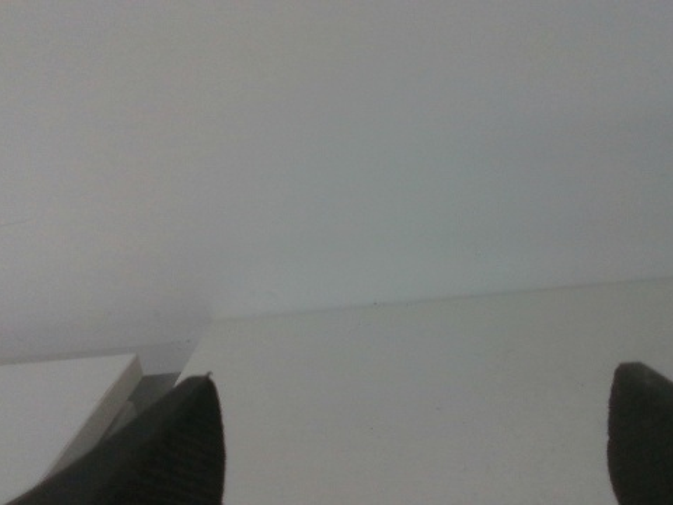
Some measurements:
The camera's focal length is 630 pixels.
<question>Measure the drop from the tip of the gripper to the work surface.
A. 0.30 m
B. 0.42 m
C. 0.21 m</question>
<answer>C. 0.21 m</answer>
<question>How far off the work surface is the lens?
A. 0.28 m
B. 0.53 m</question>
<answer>A. 0.28 m</answer>
